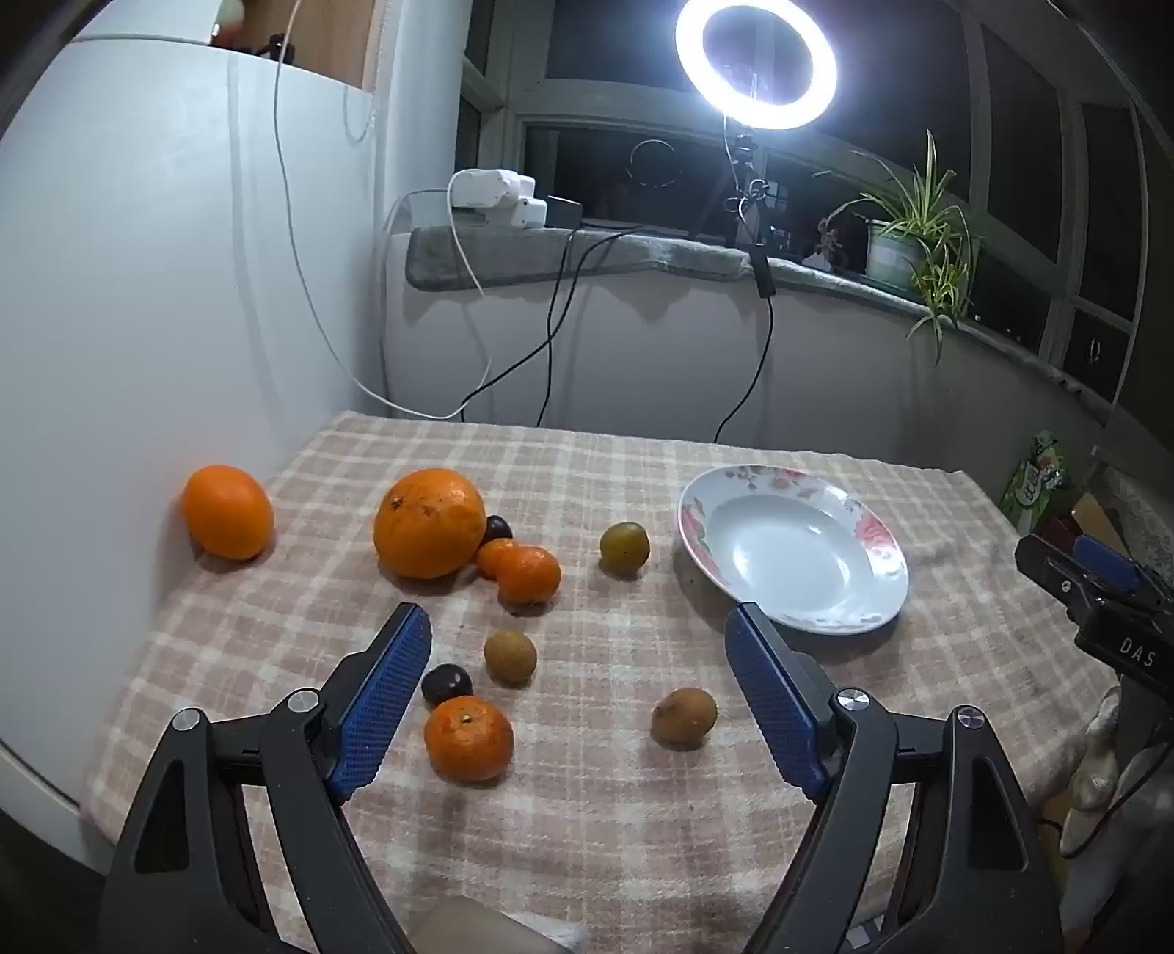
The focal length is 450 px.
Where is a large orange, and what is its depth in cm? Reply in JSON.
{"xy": [430, 521], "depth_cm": 24.5}
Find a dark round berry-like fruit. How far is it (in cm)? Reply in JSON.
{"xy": [446, 680], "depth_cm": 19.3}
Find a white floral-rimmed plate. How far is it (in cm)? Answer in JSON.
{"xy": [780, 538], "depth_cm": 32.2}
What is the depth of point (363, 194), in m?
0.42
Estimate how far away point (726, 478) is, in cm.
34.6
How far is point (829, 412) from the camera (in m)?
0.59
